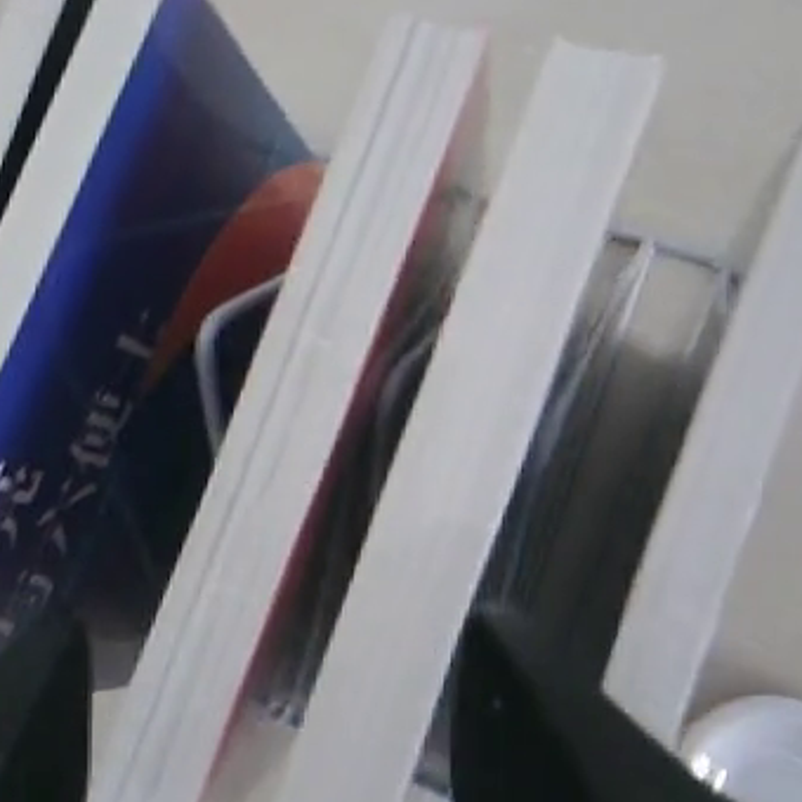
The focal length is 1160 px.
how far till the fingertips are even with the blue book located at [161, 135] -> 11.6cm
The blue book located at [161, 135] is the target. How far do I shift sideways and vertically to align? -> left 2.0cm; up 3.9cm
